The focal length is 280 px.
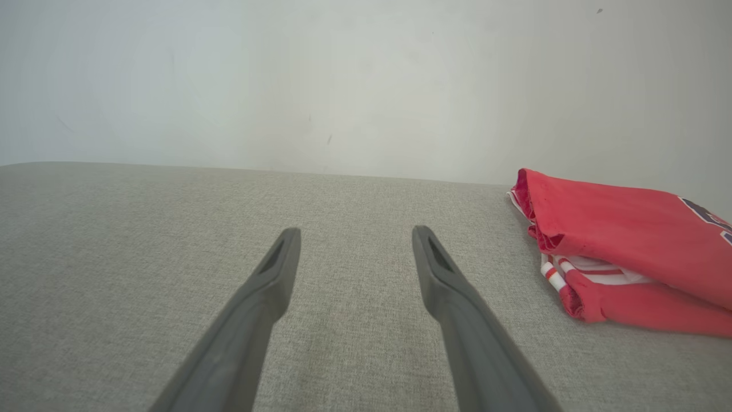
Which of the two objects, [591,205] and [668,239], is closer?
[668,239]

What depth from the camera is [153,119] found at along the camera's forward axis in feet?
1.687

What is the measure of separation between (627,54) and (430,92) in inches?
10.90

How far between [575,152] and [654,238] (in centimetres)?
32.0

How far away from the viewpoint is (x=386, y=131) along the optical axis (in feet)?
1.558

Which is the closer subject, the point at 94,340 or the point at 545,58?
the point at 94,340

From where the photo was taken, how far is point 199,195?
26.7cm

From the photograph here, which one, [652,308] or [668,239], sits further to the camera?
[668,239]

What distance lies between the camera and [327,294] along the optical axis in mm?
174

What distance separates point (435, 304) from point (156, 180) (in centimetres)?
32.7

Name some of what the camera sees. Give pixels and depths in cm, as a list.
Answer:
- pale wall (342, 85): 44.6 cm

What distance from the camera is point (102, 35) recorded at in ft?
1.461

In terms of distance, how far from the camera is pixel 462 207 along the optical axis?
11.07 inches

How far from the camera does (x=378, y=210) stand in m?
0.261

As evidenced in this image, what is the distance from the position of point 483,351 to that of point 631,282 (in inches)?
7.07

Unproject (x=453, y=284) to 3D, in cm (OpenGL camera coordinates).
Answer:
(2.5, -1.7, -8.2)

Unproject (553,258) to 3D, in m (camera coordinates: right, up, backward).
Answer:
(0.128, -0.022, -0.189)

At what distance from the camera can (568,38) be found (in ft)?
1.231
